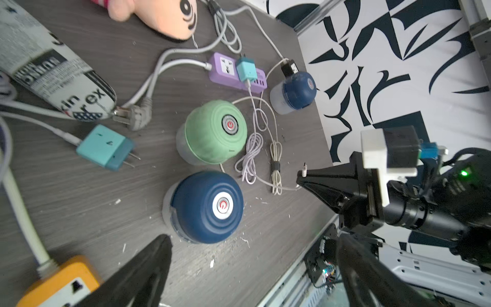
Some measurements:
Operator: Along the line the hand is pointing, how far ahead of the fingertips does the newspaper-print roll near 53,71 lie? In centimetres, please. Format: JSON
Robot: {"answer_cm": 13.7}
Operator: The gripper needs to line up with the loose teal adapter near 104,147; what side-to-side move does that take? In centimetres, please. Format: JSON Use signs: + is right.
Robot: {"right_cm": -18.0}
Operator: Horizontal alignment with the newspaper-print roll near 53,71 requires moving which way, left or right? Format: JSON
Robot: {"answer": "left"}
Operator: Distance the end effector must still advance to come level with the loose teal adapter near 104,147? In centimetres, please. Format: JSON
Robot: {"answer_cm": 12.7}
